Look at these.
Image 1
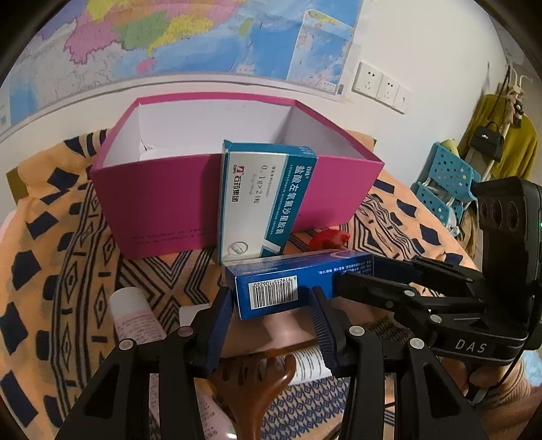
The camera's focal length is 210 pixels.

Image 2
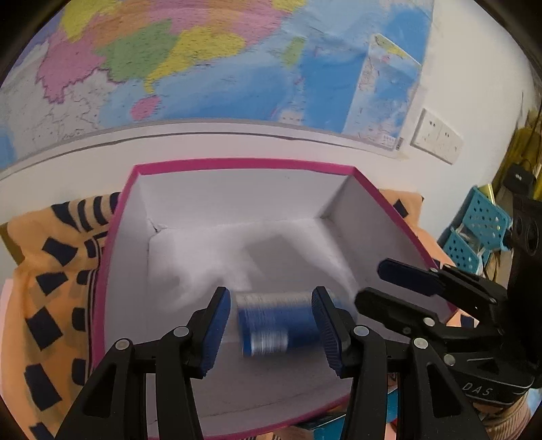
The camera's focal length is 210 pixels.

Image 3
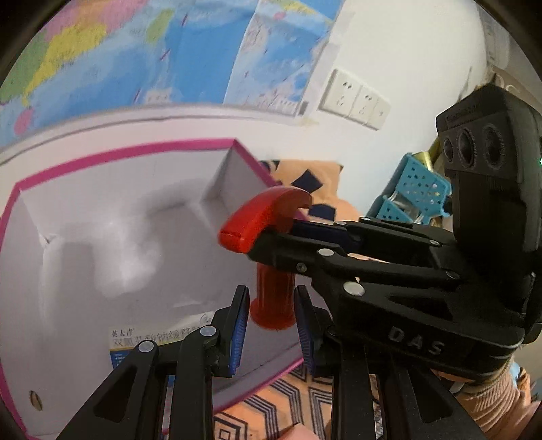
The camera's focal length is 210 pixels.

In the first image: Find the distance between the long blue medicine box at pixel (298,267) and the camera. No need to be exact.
13 centimetres
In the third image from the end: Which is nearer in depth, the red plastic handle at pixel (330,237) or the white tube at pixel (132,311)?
the white tube
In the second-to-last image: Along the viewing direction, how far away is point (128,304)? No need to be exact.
14 centimetres
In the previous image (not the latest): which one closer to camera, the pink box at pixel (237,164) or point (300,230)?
the pink box at pixel (237,164)
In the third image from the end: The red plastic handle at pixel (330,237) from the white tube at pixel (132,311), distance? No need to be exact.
19 centimetres
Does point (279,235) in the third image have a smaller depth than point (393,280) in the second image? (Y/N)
Y
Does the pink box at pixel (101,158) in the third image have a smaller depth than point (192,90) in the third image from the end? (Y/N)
Y
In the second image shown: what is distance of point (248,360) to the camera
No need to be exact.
18 centimetres
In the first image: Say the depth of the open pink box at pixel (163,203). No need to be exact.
14 centimetres
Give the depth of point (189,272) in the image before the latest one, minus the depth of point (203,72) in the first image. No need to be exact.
-4 centimetres
